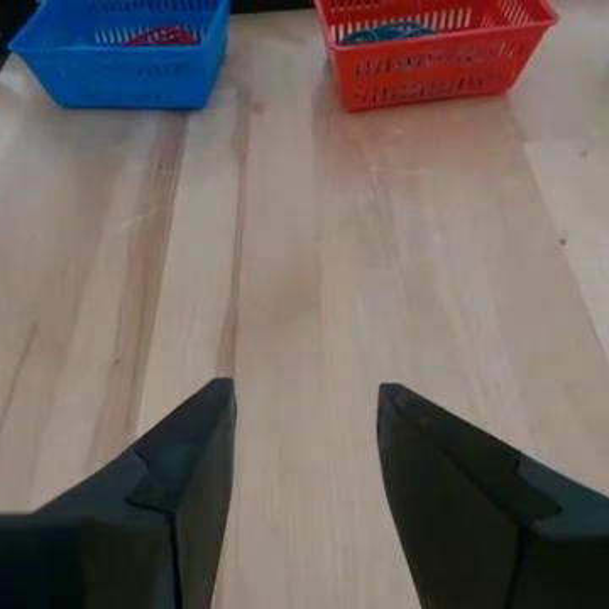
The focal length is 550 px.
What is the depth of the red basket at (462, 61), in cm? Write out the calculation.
Actual size ≈ 13.9 cm
Opposite edges: (329, 54), (530, 54)
Apparent size = 530 - 329 = 201 px
Distance from the camera = focal length × actual size / apparent size = 550 × 13.9 / 201 = 38.0 cm
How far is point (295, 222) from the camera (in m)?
0.346
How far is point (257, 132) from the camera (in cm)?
40.4
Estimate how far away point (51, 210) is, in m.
0.374
